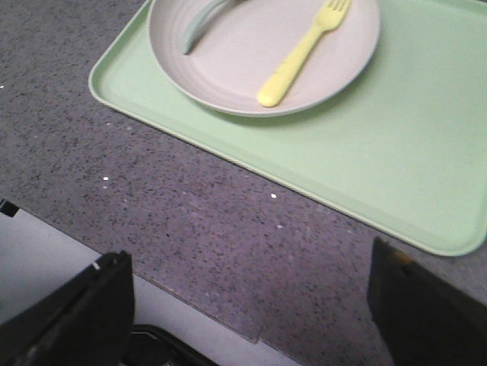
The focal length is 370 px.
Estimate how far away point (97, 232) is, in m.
0.32
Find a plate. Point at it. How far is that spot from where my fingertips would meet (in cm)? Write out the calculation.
Where the fingertips would meet: at (250, 277), depth ≈ 11.7 cm
Plate: at (249, 36), depth ≈ 39.6 cm
Forward = object depth - fingertip depth = 39.6 - 11.7 = 27.9 cm
Right of the fingertips ≈ 0.6 cm
Down from the fingertips ≈ -17.7 cm
Distance = √(forward² + right² + down²) = √(27.9² + 0.6² + (-17.7)²) = 33.0 cm
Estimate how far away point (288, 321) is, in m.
0.28
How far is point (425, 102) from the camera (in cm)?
34.9
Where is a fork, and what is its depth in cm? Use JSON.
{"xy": [330, 15], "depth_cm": 39.7}
